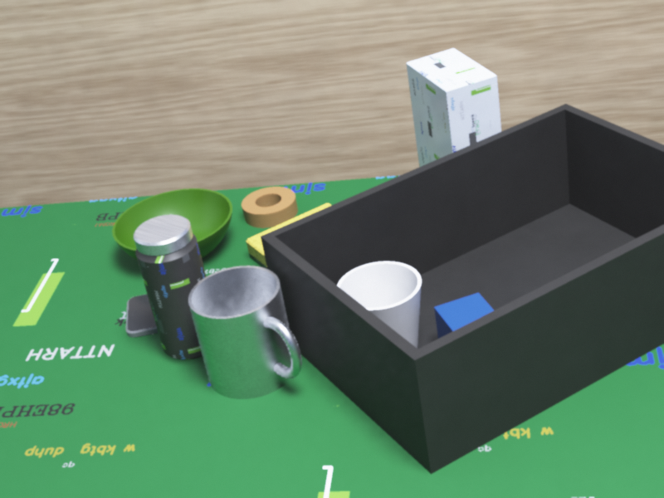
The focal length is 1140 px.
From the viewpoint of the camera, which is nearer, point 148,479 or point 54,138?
point 148,479

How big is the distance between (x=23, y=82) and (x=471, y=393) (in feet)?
3.60

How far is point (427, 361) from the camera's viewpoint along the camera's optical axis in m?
0.89

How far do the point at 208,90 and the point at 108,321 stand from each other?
0.62 metres

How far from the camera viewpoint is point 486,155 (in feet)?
3.88

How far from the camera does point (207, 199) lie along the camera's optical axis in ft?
4.43

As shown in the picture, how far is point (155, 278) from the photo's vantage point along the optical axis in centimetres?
108.4

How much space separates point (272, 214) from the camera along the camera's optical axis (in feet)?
4.37

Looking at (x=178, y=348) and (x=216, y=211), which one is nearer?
(x=178, y=348)

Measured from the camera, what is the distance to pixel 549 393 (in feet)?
3.24

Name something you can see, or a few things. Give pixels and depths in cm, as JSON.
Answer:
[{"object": "mug", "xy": [247, 339], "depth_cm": 103.6}]

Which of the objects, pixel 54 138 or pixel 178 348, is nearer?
pixel 178 348

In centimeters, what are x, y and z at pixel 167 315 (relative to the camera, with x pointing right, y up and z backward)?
(-16.0, -6.5, -110.6)

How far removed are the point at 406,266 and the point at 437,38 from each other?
0.67m

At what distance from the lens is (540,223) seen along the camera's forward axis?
1.25 meters

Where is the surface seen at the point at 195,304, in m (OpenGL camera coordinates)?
(-0.129, -0.052, -1.073)

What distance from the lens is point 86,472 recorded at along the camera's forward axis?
101.7 cm

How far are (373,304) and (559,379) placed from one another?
20.6cm
